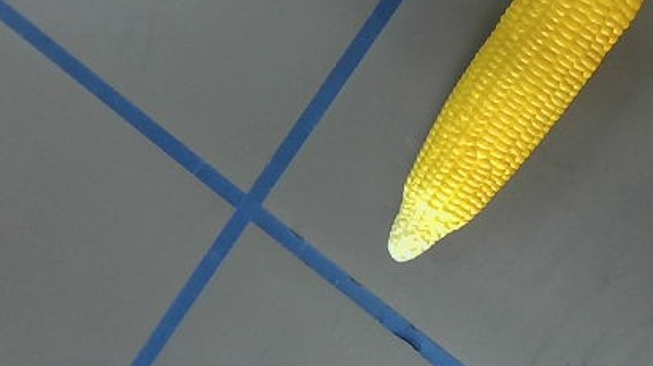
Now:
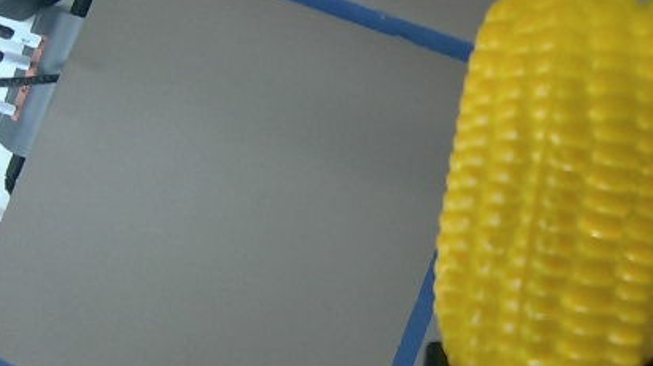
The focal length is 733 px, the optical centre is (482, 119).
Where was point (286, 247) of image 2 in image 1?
out of view
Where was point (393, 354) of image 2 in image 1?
[340, 57]
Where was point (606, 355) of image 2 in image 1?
moved
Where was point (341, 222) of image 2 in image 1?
out of view
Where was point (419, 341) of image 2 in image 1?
[364, 51]
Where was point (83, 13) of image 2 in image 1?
out of view
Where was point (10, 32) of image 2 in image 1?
out of view
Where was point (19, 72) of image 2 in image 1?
out of view
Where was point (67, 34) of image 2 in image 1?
out of view
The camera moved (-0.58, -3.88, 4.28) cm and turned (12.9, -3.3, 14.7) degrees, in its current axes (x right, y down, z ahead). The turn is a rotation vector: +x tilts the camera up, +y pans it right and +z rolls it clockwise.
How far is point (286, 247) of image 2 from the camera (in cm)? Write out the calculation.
Match in image 1: out of view, so can't triangulate
Depth by eye ≈ 36.2 cm
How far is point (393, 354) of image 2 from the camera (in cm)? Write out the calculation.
Match in image 1: (340, 57)
Lens distortion: small
With the camera's turn undone = (340, 57) rotated by (-12.9, 3.3, -14.7) degrees = (392, 254)
Parallax in y = 254 − 354 = -100 px
Pixels from centre = 254 − 119 = 135 px
Depth = (focal length × move down − pixels from centre × move ahead) / parallax = (733 × (-3.88) − 135 × 4.28) / (-100) = (-2844.04 − 577.8) / (-100) = -3421.84 / (-100) = 34.2 cm
